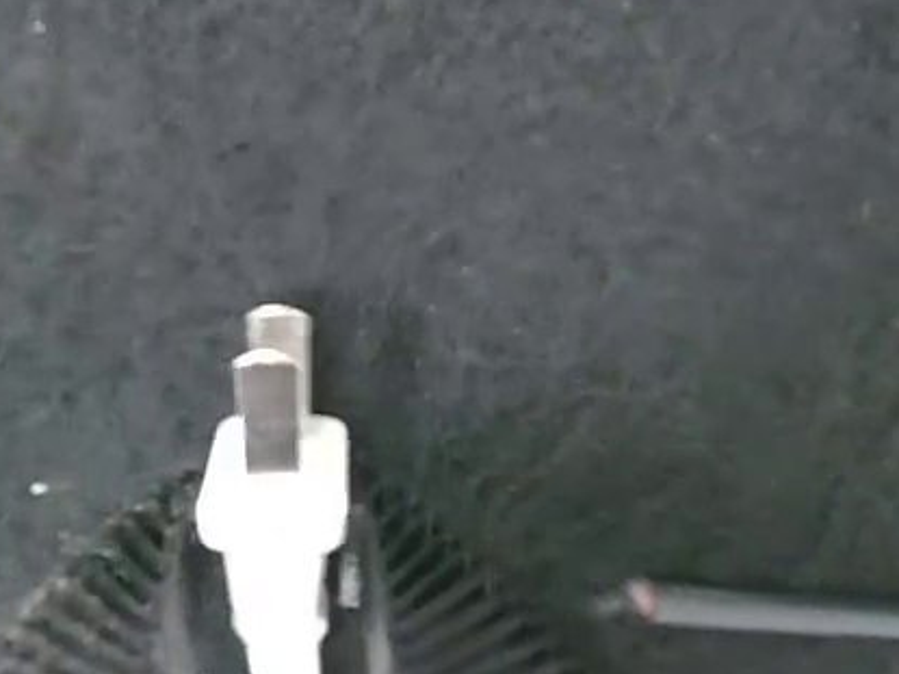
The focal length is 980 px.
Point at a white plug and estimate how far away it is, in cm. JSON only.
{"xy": [276, 488], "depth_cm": 10.7}
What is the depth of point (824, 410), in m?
0.11
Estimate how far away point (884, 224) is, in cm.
10.6
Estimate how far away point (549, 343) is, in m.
0.11
